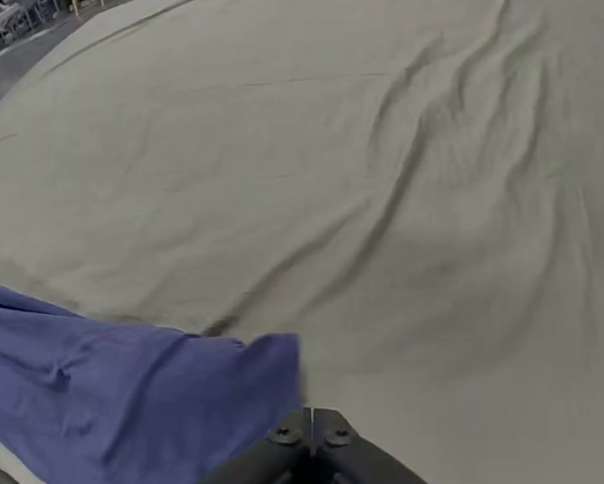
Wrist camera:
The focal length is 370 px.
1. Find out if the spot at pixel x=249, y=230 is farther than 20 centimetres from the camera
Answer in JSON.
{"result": true}
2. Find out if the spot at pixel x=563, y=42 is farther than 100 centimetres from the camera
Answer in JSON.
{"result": false}
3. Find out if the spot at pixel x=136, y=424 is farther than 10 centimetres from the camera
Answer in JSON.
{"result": true}
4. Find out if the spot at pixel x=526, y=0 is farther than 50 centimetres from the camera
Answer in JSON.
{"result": true}
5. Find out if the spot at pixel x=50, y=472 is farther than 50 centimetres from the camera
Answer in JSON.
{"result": false}
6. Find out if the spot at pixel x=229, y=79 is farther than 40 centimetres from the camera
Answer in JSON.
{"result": true}
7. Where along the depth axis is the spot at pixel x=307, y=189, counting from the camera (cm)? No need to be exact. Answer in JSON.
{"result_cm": 39}
